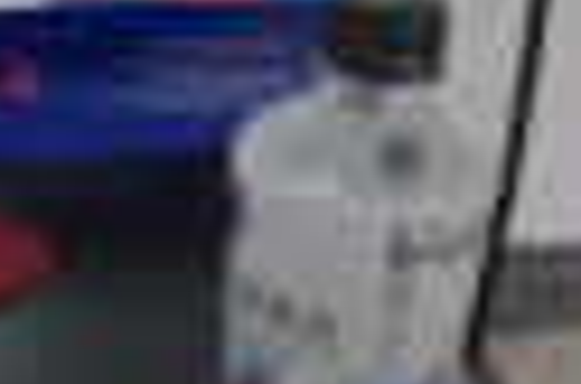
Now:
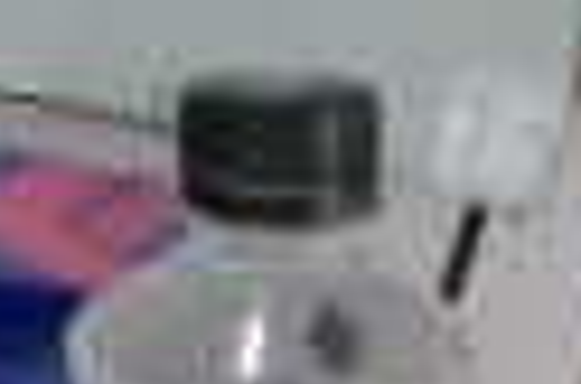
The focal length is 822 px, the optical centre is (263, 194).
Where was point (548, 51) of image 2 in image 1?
out of view
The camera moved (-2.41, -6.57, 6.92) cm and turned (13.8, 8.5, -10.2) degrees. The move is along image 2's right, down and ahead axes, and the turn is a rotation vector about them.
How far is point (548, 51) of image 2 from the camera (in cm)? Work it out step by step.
In image 1: out of view, so can't triangulate
Depth ≈ 105.9 cm
